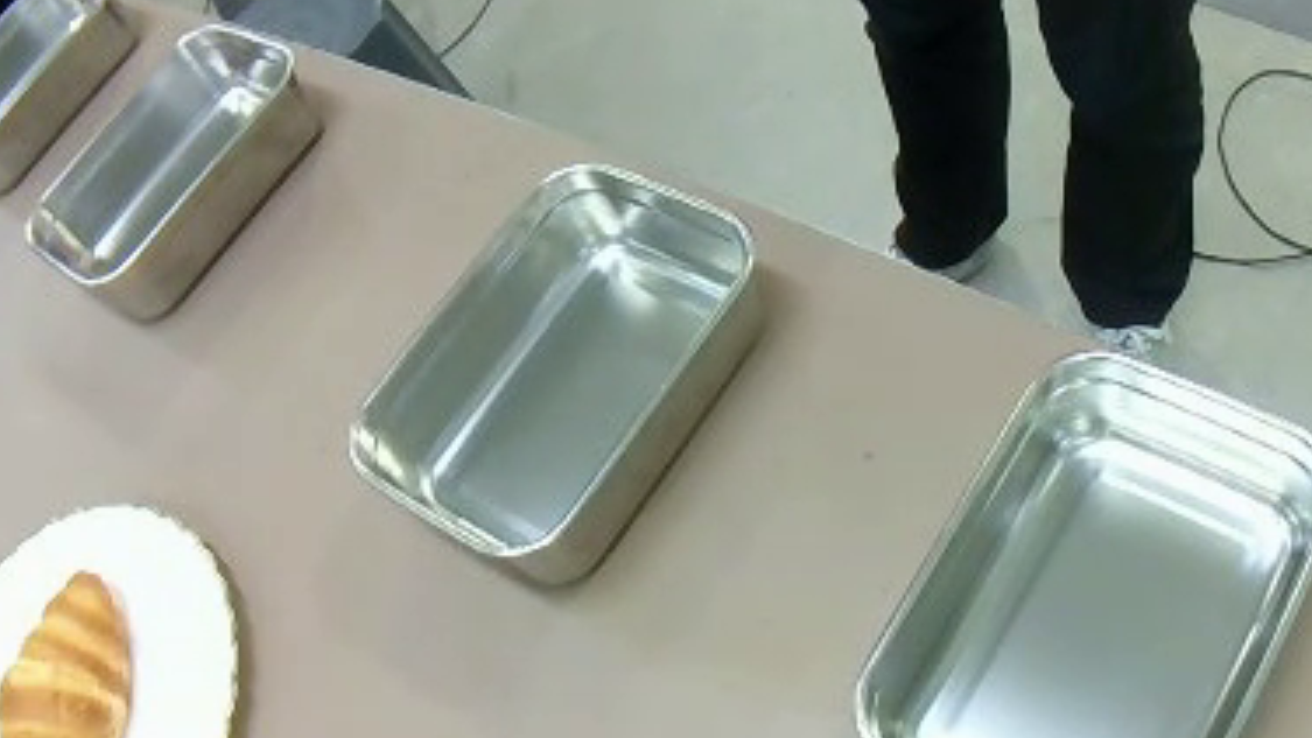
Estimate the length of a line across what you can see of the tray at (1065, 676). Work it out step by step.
Physical size: about 13.5 cm
Edges: (953, 519), (1253, 691)
Size in the image = sqrt((1253 - 953)^2 + (691 - 519)^2) = 346 px
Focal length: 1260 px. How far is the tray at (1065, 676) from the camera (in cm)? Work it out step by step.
Distance from the camera = focal length * physical size / size in the image = 1260 * 13.5 / 346 = 49.2 cm
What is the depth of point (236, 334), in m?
0.672
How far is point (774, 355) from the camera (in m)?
0.583
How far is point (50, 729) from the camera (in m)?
0.537
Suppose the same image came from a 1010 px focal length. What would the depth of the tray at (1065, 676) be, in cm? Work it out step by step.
Distance from the camera = focal length * physical size / size in the image = 1010 * 13.5 / 346 = 39.4 cm
